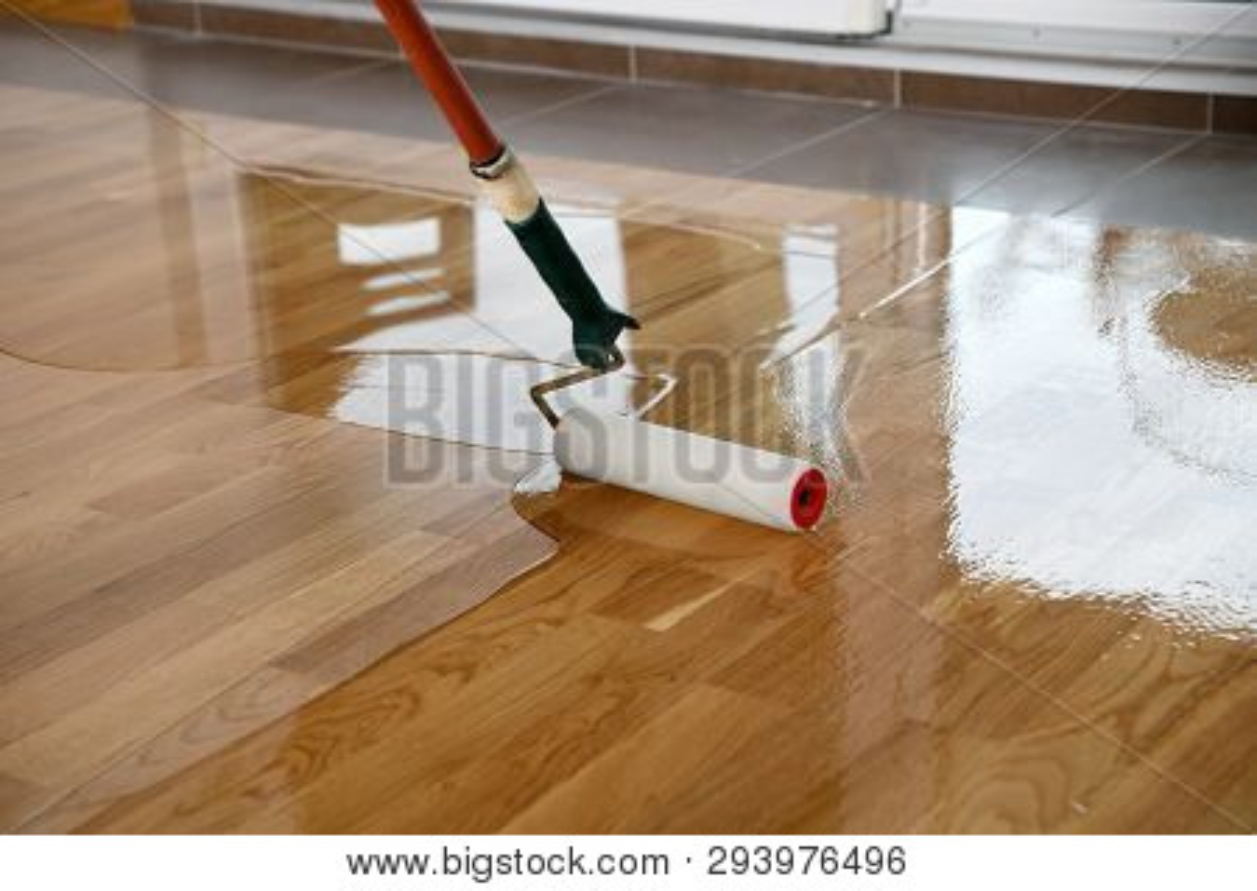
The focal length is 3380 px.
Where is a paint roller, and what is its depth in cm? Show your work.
Pixel: (682, 462)
Endpoints: (534, 403), (822, 509)
Size in pixels = √((822 − 534)² + (509 − 403)²) = 307 px
Real size ≈ 25.0 cm
Distance from the camera = focal length × real size ÷ size in pixels = 3380 × 25.0 ÷ 307 = 275.2 cm
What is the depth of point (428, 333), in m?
3.183
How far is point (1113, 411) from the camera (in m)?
2.904
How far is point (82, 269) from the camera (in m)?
3.436
